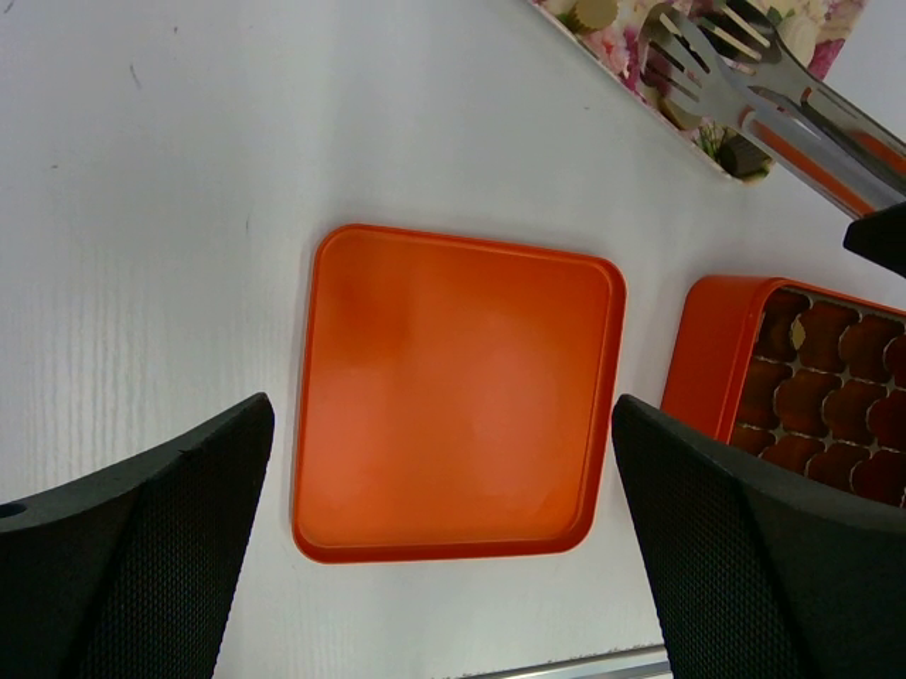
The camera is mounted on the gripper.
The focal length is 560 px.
1. Would the flowered tray located at (816,24) need to move right or left in this photo to end up aligned with the gripper?
a) left b) right
a)
2. If the flowered tray located at (816,24) were slid to the orange lid, which way would it move in the image, down or up?
a) down b) up
a)
3. In terms of the image's left and right, which way does the flowered tray located at (816,24) go to reach the orange lid?
a) left b) right
a)
